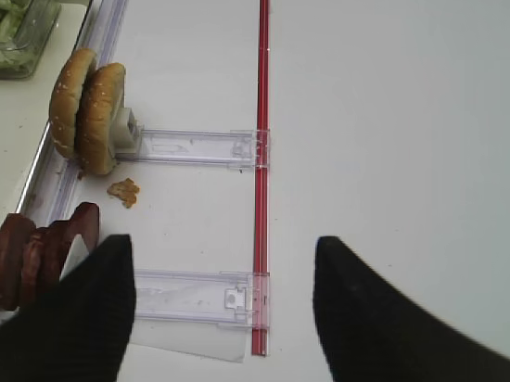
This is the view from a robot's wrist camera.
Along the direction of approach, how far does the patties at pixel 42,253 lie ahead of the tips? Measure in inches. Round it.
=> 6 in
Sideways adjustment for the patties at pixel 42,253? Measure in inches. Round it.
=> 5 in left
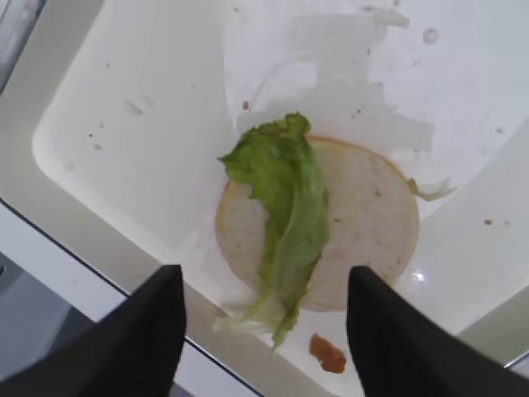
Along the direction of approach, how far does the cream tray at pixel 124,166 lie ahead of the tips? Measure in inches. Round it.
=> 4 in
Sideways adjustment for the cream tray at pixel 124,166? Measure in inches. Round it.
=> 3 in left
